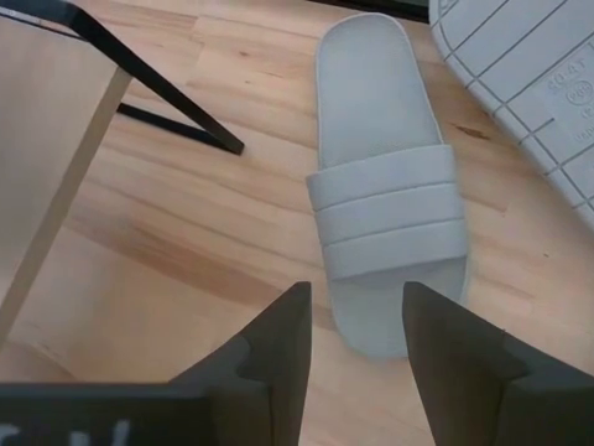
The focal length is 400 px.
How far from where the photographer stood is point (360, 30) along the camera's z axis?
1.003ft

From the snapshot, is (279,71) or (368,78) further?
(279,71)

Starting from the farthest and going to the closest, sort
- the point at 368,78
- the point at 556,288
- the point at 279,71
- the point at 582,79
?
the point at 279,71 > the point at 368,78 > the point at 556,288 > the point at 582,79

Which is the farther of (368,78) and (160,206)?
(160,206)

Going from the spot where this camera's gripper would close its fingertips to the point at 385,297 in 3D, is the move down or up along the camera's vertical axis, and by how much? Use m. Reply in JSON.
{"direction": "down", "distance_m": 0.032}

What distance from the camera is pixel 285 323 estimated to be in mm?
77

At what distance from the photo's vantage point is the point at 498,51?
245 mm

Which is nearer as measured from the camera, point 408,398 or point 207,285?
point 408,398

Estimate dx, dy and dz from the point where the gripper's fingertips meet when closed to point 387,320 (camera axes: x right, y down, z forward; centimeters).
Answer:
(4.3, 4.6, 15.6)

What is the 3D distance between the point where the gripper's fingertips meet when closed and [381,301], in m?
0.168

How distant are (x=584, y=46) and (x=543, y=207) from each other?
108mm

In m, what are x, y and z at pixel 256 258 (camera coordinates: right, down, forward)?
(-0.032, 0.029, 0.331)

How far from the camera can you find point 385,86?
0.297m

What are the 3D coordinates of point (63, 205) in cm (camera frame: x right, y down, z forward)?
(-12.6, -1.0, 22.6)

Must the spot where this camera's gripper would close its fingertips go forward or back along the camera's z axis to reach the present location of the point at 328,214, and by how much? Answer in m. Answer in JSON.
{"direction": "forward", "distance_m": 0.151}

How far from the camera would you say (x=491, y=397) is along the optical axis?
0.197ft

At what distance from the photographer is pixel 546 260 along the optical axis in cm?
26.7

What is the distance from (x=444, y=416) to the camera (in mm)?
77

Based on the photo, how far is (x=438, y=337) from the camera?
0.079 meters

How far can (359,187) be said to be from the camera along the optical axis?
252 mm

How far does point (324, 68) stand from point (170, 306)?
232 mm

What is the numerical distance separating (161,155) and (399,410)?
29.5 centimetres

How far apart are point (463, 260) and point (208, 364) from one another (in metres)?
0.230

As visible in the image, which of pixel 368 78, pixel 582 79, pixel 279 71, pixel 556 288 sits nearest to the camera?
pixel 582 79

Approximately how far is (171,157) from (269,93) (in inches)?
4.22

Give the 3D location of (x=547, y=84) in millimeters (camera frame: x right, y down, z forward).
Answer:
(152, -84, 231)

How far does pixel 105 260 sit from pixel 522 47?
0.369m
